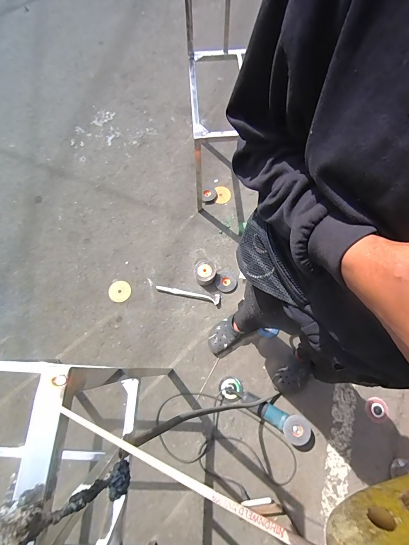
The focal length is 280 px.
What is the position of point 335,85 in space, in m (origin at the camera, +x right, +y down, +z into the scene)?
(0.083, -0.118, 0.176)

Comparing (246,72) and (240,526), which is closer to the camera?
(246,72)

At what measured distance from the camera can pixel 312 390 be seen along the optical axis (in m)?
1.150

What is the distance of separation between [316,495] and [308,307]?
40.66 inches

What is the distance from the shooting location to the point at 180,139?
5.012 feet

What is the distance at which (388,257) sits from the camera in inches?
7.17

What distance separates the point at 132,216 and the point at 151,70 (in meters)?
0.929

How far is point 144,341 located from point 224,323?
352 millimetres

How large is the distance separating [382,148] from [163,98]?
5.610 ft

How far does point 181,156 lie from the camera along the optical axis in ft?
4.884

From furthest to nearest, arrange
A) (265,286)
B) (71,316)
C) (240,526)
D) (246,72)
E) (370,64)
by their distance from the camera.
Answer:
(71,316)
(240,526)
(265,286)
(246,72)
(370,64)

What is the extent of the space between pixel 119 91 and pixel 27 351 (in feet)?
4.750

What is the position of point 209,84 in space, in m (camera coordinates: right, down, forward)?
(0.027, -1.078, 1.609)

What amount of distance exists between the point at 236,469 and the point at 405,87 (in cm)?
122.7

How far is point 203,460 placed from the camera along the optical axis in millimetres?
1058

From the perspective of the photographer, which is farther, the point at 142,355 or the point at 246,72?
the point at 142,355

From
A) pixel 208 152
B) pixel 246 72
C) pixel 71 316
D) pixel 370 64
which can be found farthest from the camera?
pixel 208 152

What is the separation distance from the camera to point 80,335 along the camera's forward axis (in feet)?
3.921

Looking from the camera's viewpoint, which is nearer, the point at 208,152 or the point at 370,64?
the point at 370,64

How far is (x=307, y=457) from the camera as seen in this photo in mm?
1074

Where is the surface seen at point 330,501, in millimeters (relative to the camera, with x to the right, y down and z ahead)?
(452, 821, 1004)

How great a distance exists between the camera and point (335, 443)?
108.0 cm

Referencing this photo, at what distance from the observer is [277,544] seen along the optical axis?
3.179ft
